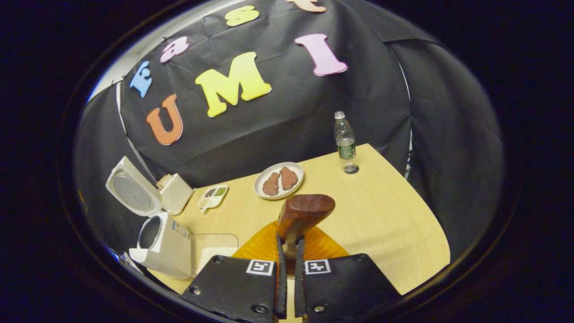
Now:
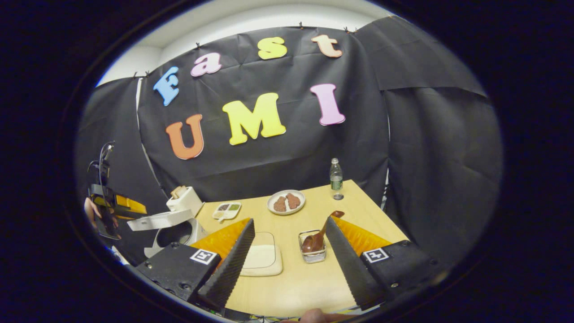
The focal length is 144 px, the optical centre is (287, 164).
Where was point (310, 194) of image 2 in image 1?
[312, 166]
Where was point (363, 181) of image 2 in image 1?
[383, 146]
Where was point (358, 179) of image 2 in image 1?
[376, 143]
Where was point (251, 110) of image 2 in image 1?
[226, 75]
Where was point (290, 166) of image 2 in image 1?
[284, 132]
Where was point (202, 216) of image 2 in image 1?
[190, 205]
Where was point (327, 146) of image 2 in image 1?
[330, 103]
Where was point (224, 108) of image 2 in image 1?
[197, 81]
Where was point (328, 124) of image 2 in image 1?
[325, 74]
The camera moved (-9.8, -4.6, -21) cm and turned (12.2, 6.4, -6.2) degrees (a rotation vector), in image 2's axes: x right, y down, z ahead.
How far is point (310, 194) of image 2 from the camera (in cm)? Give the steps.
Match in image 1: (312, 166)
Lens distortion: small
With the camera's turn undone = (312, 166) rotated by (-12.2, -6.4, 6.2) degrees = (294, 199)
Shift in x = 294 − 310 = -16 px
Pixels from centre = 294 − 287 = 7 px
Depth = (focal length × move right − pixels from centre × move ahead) / shift = (144 × (-9.8) − 7 × (-21)) / (-16) = (-1411.2 − (-147)) / (-16) = -1264.2 / (-16) = 79.0 cm
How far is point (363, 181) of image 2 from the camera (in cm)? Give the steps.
Match in image 1: (383, 146)
Lens distortion: too large to triangulate
Depth ≈ 96.7 cm
